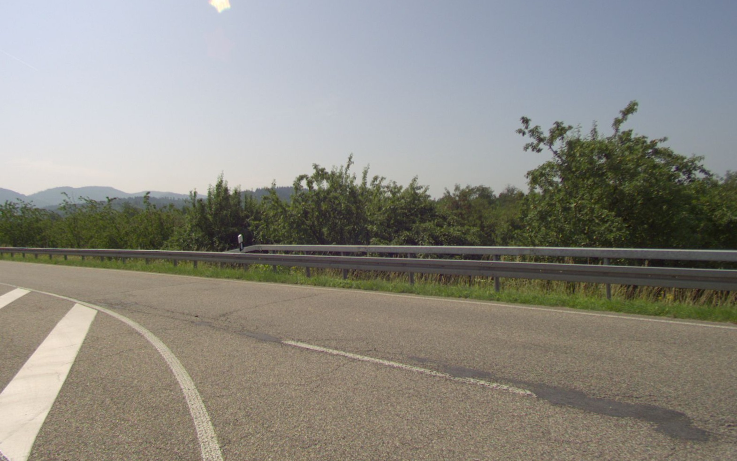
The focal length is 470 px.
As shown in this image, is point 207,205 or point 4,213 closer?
point 207,205

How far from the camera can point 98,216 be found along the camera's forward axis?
37160mm

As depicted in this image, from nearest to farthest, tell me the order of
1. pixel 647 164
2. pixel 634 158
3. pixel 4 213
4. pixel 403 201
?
pixel 634 158
pixel 647 164
pixel 403 201
pixel 4 213

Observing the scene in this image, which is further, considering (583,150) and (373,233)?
(373,233)

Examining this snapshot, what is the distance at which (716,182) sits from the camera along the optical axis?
44.9 feet

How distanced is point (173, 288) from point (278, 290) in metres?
3.49

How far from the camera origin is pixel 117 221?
37.3 metres

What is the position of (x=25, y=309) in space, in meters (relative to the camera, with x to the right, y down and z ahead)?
(-7.29, 1.63, 9.42)

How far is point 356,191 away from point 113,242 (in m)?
20.1

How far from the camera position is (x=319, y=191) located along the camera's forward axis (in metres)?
18.5

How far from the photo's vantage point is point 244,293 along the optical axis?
11298mm

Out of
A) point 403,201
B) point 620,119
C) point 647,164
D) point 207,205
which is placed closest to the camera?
point 647,164

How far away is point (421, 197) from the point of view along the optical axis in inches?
788

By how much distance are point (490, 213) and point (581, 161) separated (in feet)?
69.3

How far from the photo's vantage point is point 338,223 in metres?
18.4

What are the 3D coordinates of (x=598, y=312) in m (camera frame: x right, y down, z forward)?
(3.61, 1.25, 7.73)

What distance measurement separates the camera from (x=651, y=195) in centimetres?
1228

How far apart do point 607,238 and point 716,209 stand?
3.94m

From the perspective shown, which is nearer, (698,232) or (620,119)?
(698,232)

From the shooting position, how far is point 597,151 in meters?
11.9

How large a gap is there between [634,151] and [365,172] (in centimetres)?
1053

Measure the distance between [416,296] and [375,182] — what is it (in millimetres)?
11752

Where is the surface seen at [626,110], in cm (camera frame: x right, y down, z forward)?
(768, -350, 1461)
